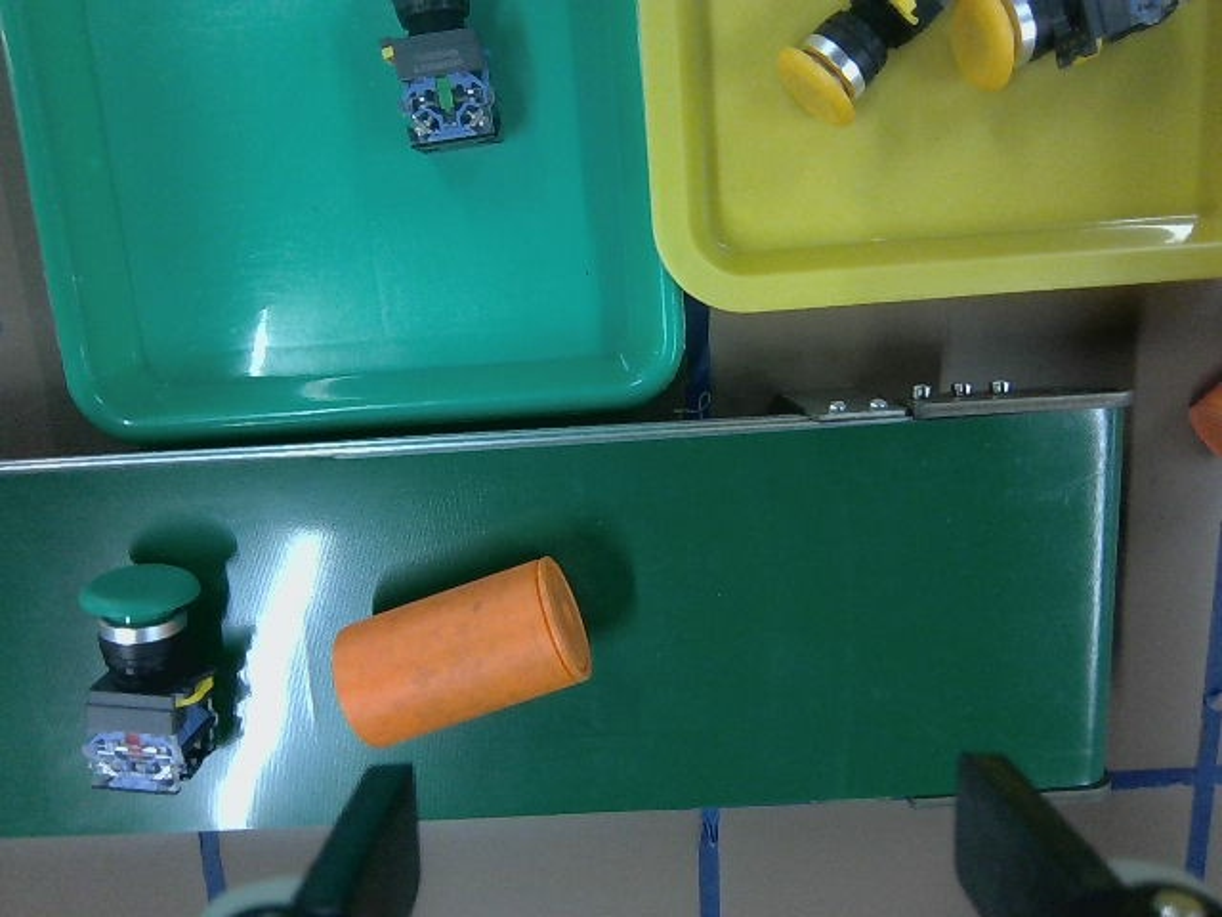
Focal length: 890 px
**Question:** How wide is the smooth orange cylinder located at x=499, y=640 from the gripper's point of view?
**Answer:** About 4.4 centimetres, judging by the image.

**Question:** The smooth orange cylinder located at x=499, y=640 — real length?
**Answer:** Estimated 8.8 centimetres.

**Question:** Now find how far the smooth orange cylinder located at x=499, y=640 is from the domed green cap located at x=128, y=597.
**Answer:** They're about 13.7 centimetres apart.

